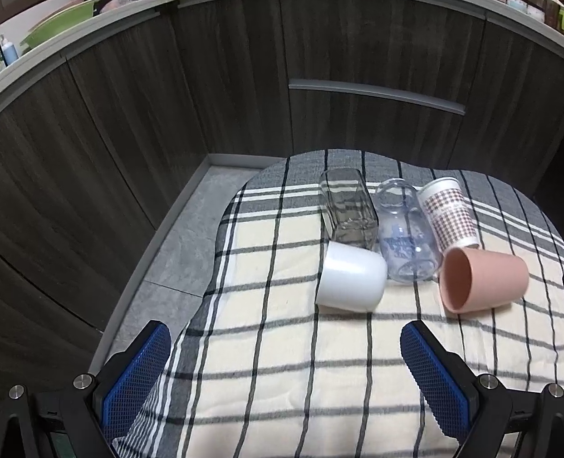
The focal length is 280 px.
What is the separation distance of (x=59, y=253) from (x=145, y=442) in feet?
1.75

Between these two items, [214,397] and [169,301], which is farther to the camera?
[169,301]

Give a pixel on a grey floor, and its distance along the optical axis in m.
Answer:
(183, 235), 1.014 m

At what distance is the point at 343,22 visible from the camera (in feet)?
2.03

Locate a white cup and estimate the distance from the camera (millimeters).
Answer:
(351, 283), 253 millimeters

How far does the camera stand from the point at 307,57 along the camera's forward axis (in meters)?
0.74

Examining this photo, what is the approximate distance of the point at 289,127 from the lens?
0.97 m

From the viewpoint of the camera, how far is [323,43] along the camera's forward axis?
0.69m

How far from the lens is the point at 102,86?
1.790 ft

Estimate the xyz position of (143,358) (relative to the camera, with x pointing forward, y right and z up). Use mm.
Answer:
(78, -47, -43)

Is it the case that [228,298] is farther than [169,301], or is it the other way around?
[169,301]

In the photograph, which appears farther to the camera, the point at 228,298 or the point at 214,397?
the point at 228,298

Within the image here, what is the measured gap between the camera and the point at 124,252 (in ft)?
2.51

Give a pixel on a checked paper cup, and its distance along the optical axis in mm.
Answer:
(447, 212), 299 mm

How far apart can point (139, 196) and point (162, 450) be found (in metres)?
0.76

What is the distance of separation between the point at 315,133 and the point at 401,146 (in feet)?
1.02

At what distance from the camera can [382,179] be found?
16.51 inches

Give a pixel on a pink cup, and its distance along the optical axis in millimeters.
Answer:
(483, 279), 229 millimeters

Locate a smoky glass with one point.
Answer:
(347, 212)

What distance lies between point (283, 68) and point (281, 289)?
0.75m

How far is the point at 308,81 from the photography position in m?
0.81

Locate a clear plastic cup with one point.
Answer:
(406, 245)

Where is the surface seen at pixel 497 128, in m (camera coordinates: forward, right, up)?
(0.683, 0.720, 0.352)
